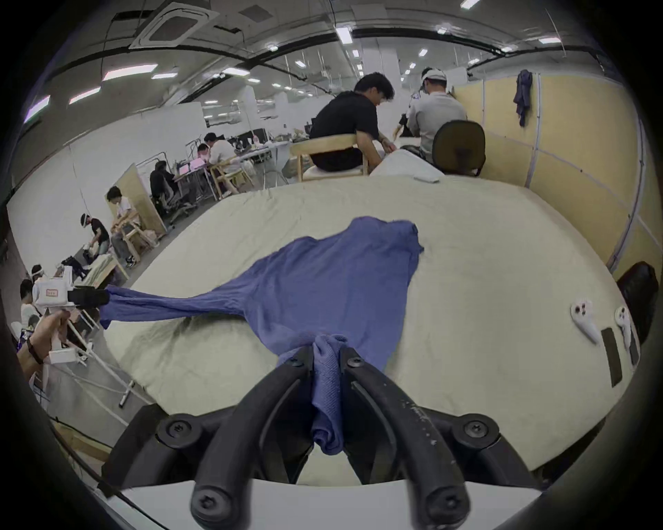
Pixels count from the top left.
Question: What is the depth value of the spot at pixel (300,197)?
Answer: Approximately 86.7 centimeters.

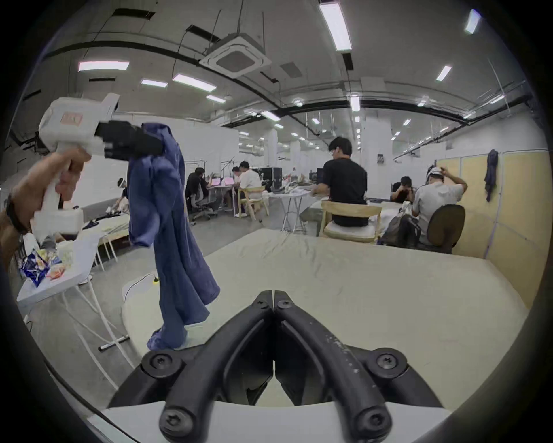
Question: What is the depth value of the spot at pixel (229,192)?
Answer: Approximately 434.7 centimeters.

